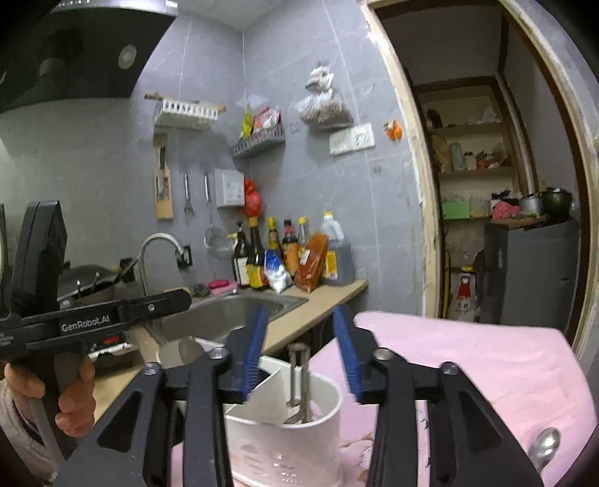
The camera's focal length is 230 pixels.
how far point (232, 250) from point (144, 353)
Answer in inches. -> 23.1
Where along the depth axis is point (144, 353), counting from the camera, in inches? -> 15.5
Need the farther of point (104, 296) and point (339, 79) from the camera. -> point (339, 79)
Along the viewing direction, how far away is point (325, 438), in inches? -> 4.0
